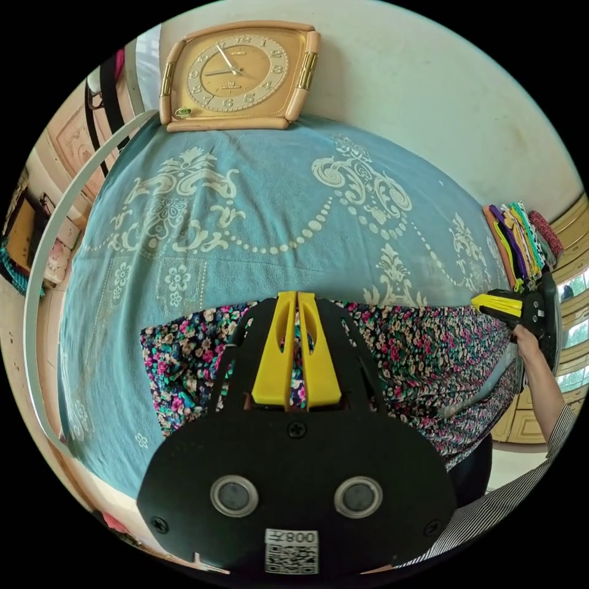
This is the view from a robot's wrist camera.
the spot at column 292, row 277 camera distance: 0.247 meters.
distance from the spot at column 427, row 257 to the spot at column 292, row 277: 0.316 meters.
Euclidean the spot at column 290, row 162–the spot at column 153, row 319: 0.393 meters.
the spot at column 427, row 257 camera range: 0.321 meters.
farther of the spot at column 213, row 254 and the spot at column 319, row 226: The spot at column 319, row 226.
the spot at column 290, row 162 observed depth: 0.307 meters.
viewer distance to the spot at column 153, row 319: 0.189 meters.
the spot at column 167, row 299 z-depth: 0.202 meters.
